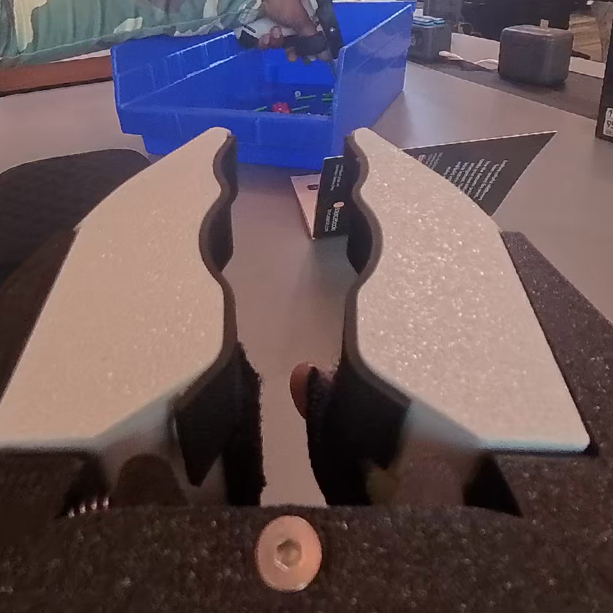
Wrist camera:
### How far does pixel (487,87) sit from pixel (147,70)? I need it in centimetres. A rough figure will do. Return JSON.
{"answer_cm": 40}

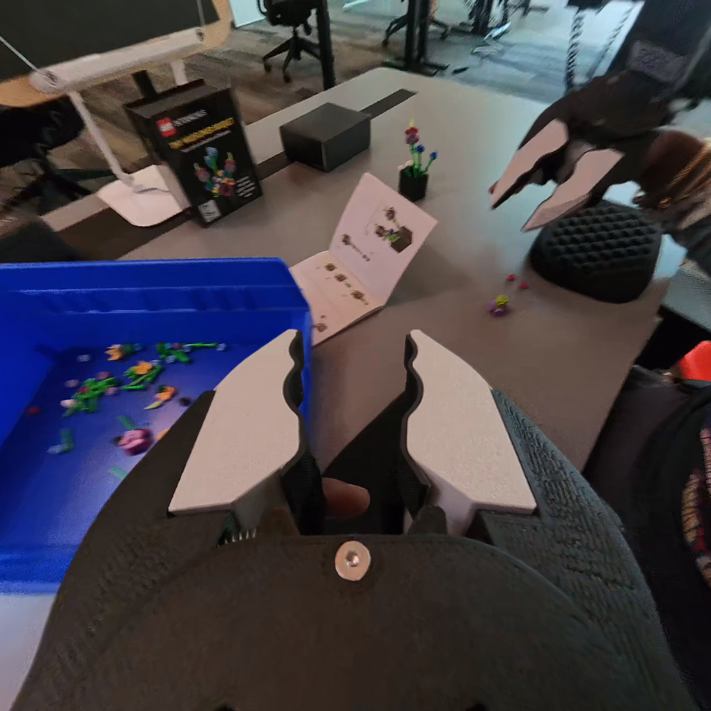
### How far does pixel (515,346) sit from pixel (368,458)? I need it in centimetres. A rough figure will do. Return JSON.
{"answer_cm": 19}

